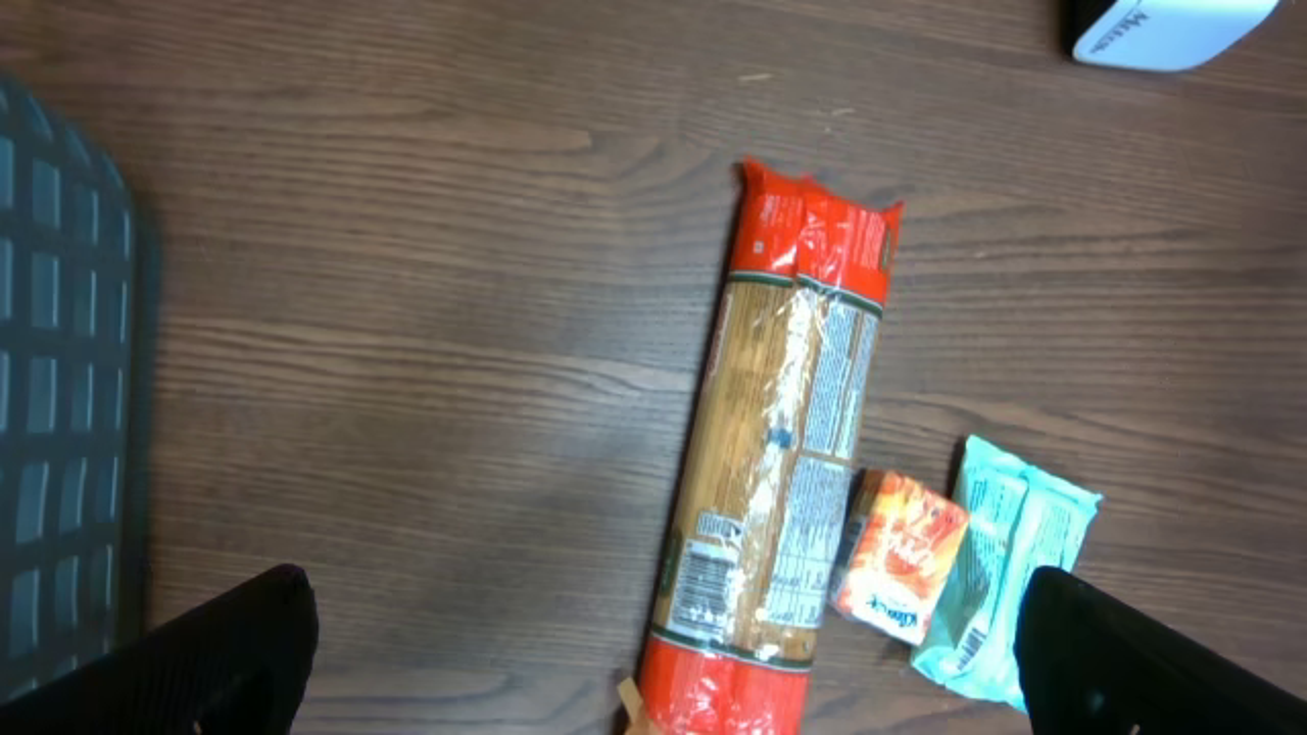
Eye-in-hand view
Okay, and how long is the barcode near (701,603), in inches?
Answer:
1.7 inches.
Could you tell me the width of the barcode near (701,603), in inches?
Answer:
1.0 inches
